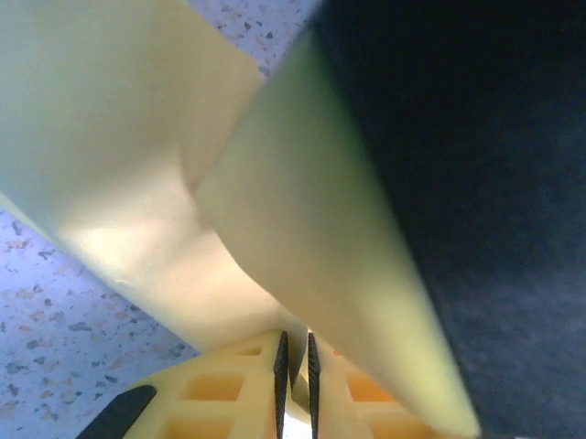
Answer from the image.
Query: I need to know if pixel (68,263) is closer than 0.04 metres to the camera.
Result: no
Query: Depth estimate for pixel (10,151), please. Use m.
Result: Roughly 0.072 metres.
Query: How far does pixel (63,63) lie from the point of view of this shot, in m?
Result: 0.075 metres, roughly.
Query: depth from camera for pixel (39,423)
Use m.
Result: Its depth is about 0.080 metres.
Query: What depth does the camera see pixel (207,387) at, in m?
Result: About 0.071 metres from the camera.
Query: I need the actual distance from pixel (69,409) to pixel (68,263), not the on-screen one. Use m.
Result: I'd say 0.034 metres.
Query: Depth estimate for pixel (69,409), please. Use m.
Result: I'd estimate 0.082 metres.
